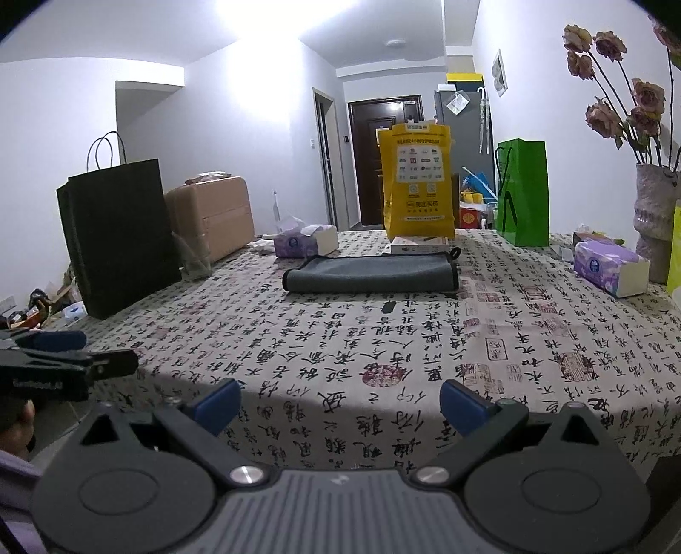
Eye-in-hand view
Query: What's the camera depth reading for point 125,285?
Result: Roughly 0.60 m from the viewpoint.
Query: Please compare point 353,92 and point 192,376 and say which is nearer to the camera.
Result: Point 192,376, it seems.
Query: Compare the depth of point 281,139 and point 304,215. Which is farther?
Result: Point 304,215, by depth.
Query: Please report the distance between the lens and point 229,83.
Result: Estimated at 2.65 m.
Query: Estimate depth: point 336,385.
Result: Looks like 0.30 m.
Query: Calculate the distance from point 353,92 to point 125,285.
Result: About 4.99 m apart.
